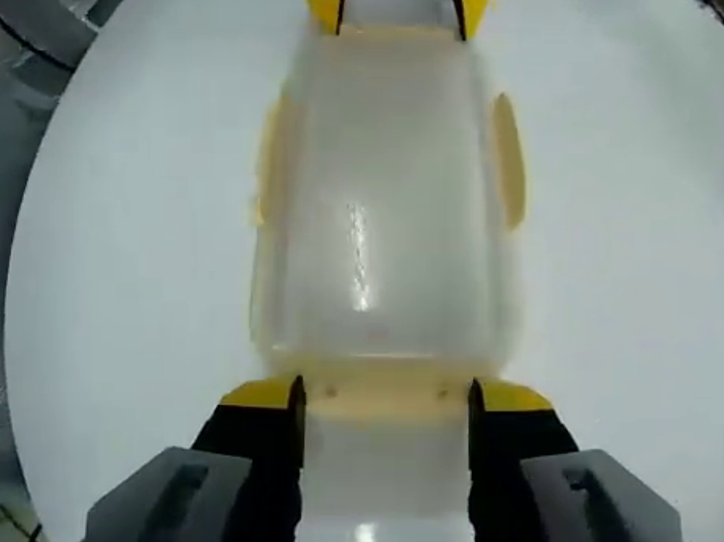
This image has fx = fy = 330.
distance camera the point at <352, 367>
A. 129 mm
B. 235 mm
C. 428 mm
A. 129 mm
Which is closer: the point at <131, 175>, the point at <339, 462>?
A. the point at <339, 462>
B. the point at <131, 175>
A. the point at <339, 462>
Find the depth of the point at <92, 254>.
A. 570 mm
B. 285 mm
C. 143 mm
C. 143 mm
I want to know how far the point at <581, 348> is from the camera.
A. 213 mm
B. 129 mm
B. 129 mm
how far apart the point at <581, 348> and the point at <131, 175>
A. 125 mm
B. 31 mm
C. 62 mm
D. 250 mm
D. 250 mm
